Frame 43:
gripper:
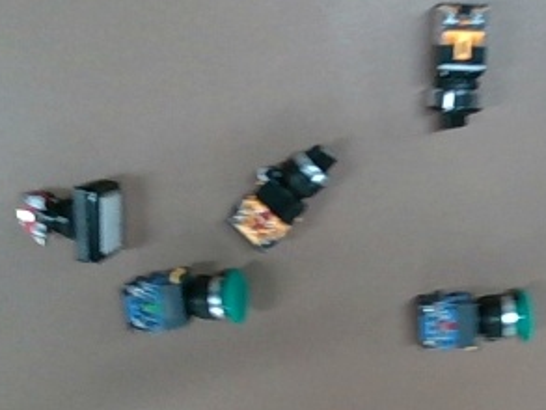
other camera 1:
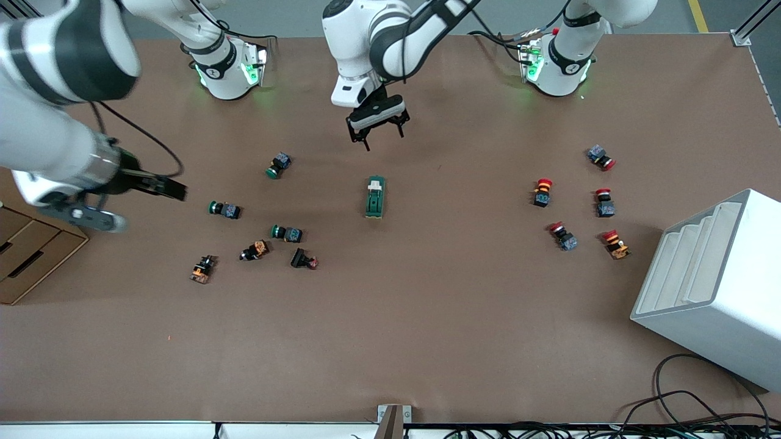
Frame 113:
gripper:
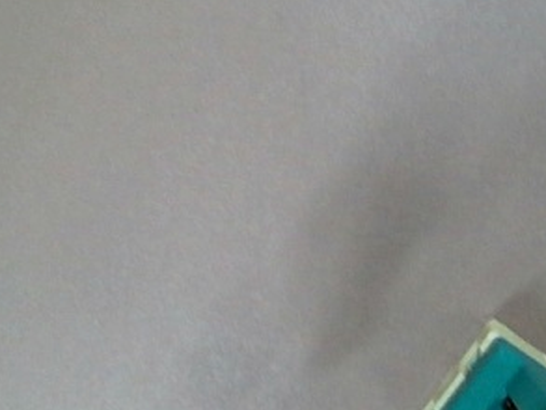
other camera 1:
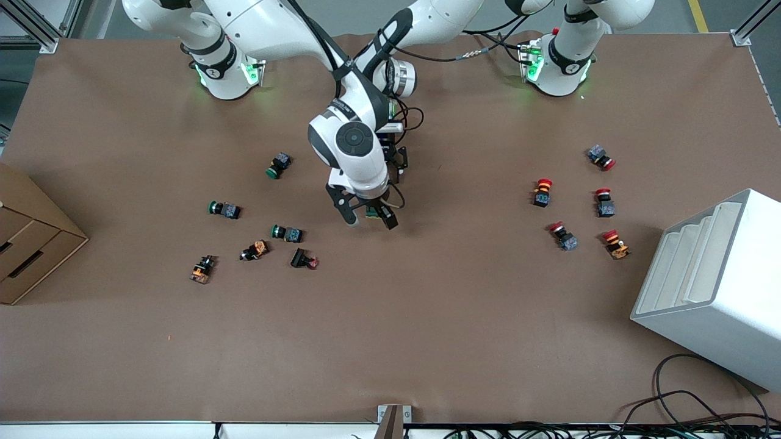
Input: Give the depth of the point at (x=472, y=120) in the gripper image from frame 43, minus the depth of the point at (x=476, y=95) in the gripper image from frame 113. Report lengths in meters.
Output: 0.278
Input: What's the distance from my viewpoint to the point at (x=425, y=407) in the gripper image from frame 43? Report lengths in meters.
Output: 0.524
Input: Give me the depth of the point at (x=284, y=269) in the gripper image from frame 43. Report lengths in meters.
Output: 0.512
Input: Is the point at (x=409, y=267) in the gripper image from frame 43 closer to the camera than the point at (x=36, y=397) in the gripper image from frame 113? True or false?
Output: false
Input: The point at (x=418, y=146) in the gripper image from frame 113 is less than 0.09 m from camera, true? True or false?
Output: false
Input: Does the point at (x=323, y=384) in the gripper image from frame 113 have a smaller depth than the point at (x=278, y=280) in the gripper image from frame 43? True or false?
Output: true
